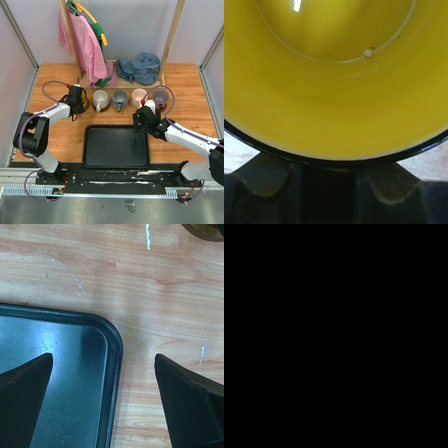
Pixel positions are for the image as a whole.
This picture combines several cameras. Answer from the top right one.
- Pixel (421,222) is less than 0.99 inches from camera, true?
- No.
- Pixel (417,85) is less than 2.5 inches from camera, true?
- No.
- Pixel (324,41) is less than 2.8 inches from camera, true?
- No.
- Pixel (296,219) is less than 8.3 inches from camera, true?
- Yes.
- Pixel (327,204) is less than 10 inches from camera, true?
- Yes.
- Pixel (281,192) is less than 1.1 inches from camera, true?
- No.
